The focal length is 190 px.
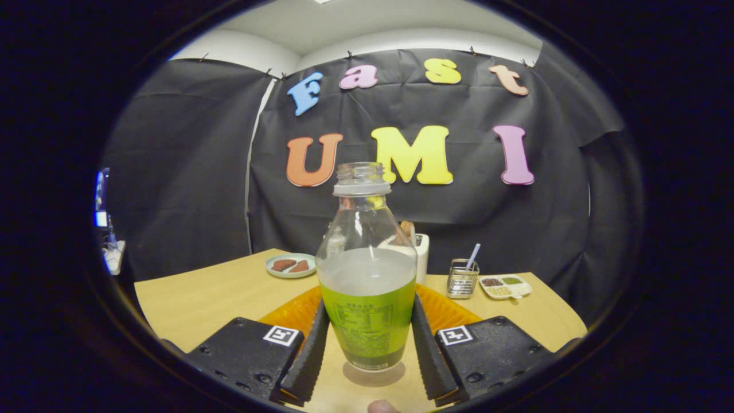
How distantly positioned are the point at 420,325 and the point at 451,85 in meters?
1.001

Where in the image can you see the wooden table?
(194, 299)

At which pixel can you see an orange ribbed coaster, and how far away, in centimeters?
(453, 312), 8.8 centimeters

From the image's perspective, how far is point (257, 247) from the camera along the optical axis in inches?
37.14

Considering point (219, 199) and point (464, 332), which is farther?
point (219, 199)

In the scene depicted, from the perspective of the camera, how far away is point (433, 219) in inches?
27.08

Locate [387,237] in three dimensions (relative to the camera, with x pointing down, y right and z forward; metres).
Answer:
(0.017, 0.009, 0.101)

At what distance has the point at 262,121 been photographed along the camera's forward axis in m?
0.934

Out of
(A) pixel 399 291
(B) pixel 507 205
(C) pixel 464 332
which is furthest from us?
(B) pixel 507 205

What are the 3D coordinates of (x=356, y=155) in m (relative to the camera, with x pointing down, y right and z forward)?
(-0.272, -0.069, 0.776)

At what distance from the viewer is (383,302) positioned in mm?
88

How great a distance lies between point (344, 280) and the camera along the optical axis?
0.091 meters

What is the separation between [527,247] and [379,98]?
3.362 ft

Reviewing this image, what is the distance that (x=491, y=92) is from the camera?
1.788ft

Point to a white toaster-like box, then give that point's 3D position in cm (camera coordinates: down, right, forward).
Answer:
[422, 255], at (12.5, 12.0, 41.9)

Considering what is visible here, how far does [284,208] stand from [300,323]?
886 millimetres

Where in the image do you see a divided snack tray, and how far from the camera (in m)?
[505, 285], 0.412 m

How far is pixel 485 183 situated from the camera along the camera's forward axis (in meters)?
0.607

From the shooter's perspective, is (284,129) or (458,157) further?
(284,129)

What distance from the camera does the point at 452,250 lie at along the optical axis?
669mm

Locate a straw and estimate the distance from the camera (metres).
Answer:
[473,256], 0.485 metres

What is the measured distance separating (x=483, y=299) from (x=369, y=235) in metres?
0.500
